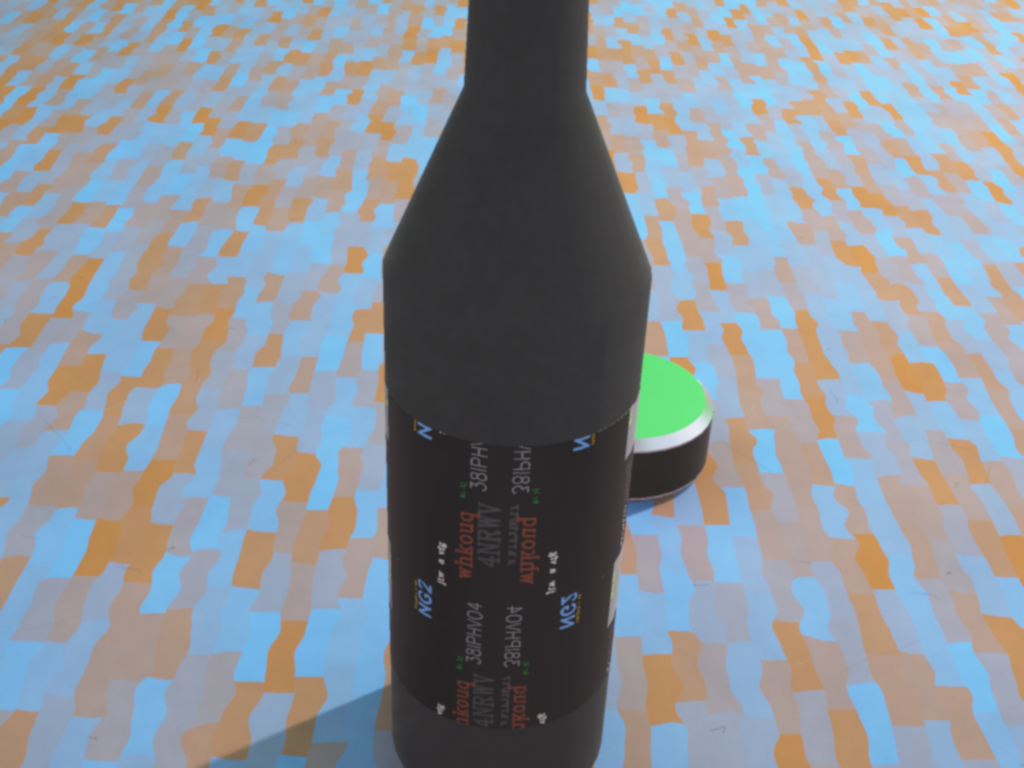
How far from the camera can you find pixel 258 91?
1010 millimetres

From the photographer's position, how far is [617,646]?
48.6 centimetres

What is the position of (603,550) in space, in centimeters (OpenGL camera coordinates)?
(2.8, -5.0, -37.4)

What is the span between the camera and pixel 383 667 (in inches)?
18.58

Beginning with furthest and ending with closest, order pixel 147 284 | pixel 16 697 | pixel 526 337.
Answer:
pixel 147 284 → pixel 16 697 → pixel 526 337

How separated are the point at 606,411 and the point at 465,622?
0.268 feet

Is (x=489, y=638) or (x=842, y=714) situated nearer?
(x=489, y=638)

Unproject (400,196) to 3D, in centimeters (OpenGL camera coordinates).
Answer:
(-7.6, 12.7, -84.4)

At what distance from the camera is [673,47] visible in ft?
3.785

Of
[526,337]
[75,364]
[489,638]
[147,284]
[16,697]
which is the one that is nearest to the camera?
[526,337]

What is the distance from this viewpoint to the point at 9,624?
484 millimetres

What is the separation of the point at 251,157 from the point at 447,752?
0.585 metres

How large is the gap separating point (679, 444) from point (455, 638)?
0.659ft

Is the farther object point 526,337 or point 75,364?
point 75,364

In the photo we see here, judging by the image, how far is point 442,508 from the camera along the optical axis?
35.5 cm

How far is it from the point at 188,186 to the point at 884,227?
47.0 cm

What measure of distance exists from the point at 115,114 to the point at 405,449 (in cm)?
69.6

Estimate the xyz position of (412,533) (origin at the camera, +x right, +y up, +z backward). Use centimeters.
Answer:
(-3.0, -4.5, -37.0)

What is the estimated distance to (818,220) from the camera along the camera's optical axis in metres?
0.836

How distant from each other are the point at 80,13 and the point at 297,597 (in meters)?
0.864

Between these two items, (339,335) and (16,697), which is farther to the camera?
(339,335)

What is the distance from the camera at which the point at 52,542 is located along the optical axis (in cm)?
52.6

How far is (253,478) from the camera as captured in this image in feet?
1.868
